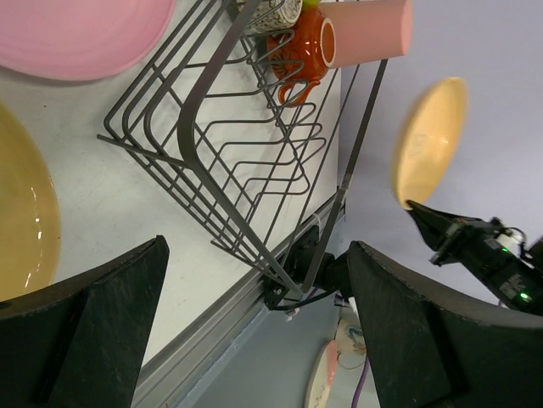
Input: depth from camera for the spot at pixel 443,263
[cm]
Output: roughly 48.1 centimetres
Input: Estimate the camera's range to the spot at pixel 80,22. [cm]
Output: roughly 21.1 centimetres
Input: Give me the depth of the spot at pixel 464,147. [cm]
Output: roughly 64.4 centimetres
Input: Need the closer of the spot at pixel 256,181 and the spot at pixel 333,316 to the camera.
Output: the spot at pixel 256,181
